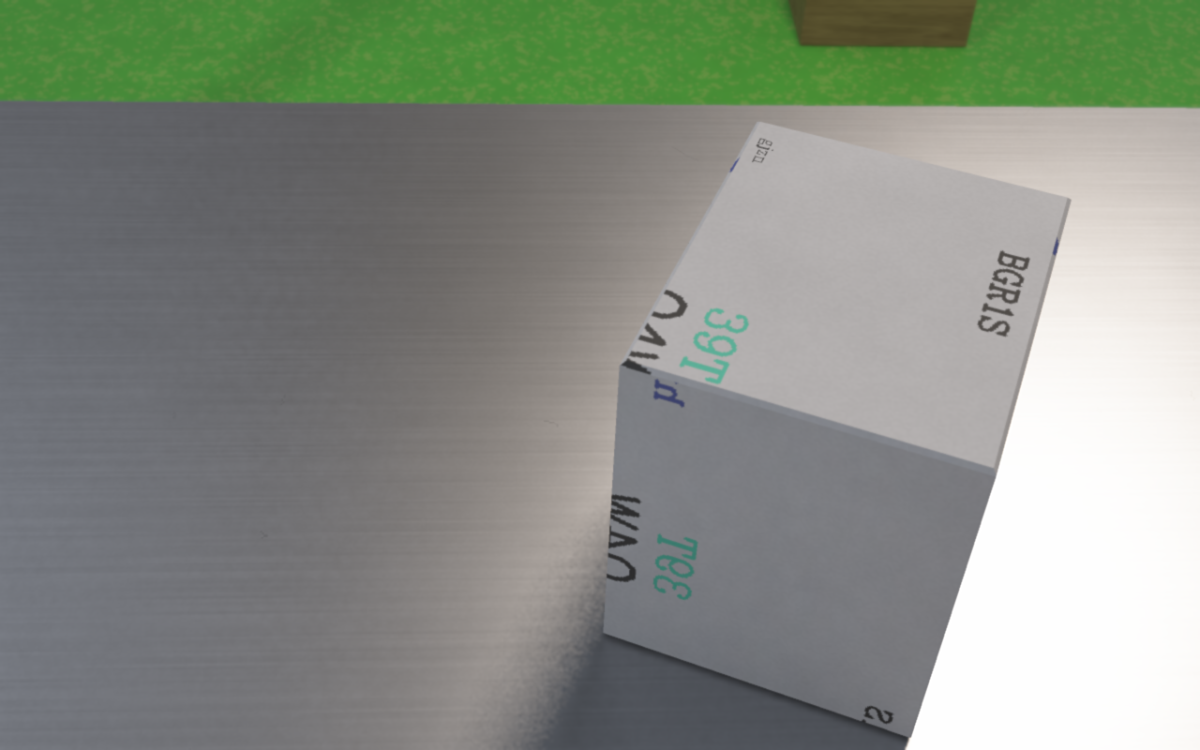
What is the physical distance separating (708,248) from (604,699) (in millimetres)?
84

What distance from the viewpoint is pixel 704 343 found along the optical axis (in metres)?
0.235

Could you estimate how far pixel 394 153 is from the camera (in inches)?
15.31

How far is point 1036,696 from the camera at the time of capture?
27.4cm

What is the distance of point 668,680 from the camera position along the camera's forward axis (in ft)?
0.897

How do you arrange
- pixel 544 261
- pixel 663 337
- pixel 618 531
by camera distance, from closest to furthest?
1. pixel 663 337
2. pixel 618 531
3. pixel 544 261

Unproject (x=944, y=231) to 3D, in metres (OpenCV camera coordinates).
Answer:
(0.060, -0.025, 0.258)

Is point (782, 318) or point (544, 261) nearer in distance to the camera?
point (782, 318)

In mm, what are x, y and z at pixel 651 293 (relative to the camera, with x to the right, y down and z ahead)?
(12, -19, 352)

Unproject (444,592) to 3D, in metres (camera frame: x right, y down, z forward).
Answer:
(-0.030, 0.042, 0.286)

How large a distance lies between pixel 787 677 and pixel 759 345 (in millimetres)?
68

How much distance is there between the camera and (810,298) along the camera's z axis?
9.58 inches

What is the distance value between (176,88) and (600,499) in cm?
180.6

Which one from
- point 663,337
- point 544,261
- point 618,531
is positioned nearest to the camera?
point 663,337

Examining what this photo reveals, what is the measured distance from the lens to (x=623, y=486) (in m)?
0.250

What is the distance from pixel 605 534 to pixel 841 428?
0.086 metres

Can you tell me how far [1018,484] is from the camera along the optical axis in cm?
31.2

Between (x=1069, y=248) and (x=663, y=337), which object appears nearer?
(x=663, y=337)

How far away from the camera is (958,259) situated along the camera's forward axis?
25.2 cm

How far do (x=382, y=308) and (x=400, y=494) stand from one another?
0.058 meters

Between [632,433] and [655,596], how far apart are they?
0.040 metres

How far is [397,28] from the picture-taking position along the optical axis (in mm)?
2100

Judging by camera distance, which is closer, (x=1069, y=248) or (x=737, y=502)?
(x=737, y=502)
